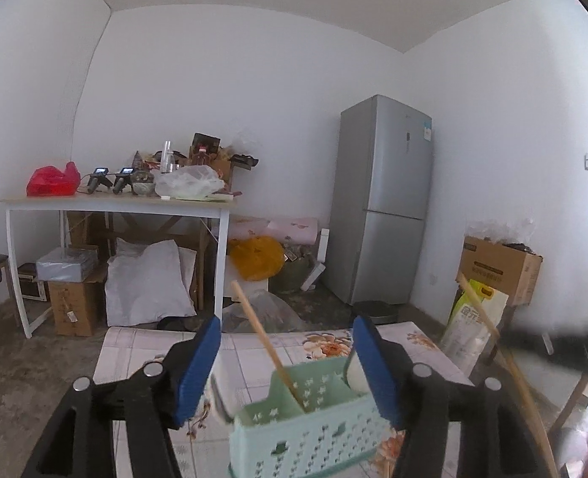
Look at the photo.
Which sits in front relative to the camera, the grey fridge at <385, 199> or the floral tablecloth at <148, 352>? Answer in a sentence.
Weighing the grey fridge at <385, 199> against the floral tablecloth at <148, 352> for camera distance, the nearer is the floral tablecloth.
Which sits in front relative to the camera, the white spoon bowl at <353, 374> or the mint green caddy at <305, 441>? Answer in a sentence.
Weighing the white spoon bowl at <353, 374> against the mint green caddy at <305, 441> for camera distance, the nearer is the mint green caddy.
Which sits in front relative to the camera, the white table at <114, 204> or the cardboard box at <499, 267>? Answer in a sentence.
Weighing the white table at <114, 204> against the cardboard box at <499, 267> for camera distance, the nearer is the white table.
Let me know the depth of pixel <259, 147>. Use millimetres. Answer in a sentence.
From the viewpoint of this photo, pixel <259, 147> is 2118 mm away.
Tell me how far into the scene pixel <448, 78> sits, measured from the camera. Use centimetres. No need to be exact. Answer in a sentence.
The estimated depth of pixel <448, 78> from the camera is 168 cm.
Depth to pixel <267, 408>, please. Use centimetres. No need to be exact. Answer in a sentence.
The distance between the lens and pixel <267, 408> is 21 cm.
